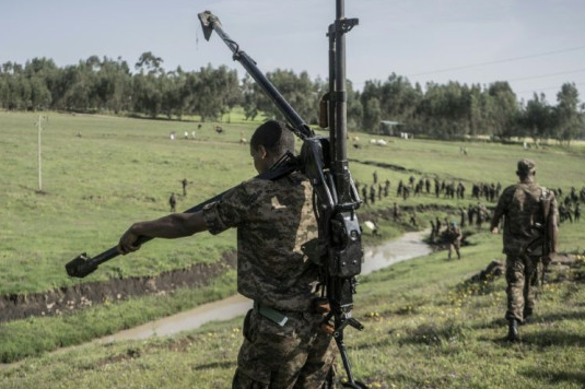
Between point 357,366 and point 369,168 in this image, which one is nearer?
point 357,366

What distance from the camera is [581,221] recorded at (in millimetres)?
53749

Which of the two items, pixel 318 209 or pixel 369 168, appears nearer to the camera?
pixel 318 209

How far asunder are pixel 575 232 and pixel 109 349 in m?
39.1

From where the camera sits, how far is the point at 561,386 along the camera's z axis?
26.8ft

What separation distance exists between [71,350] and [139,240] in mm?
17158

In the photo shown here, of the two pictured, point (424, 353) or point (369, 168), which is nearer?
point (424, 353)

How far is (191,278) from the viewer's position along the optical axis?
1186 inches

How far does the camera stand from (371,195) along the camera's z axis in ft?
175

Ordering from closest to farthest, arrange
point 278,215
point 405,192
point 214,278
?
point 278,215
point 214,278
point 405,192

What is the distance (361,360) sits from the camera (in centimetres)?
1036

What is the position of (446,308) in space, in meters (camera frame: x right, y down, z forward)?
(4.25, 3.16, 15.65)

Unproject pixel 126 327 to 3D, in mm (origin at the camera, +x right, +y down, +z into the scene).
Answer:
(-7324, 5852, 23945)

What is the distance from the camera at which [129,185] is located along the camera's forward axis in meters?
48.1

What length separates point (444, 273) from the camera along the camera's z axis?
2798 centimetres

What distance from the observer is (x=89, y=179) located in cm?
4800

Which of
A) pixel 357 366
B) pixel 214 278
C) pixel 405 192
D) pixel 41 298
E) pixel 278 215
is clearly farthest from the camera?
pixel 405 192

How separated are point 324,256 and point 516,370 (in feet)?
19.2

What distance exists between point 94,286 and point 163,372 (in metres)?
16.0

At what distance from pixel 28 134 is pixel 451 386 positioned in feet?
230

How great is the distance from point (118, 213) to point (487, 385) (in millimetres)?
36045

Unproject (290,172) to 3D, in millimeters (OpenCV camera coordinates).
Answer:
(-23, -201, 4932)

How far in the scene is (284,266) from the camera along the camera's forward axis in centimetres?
481
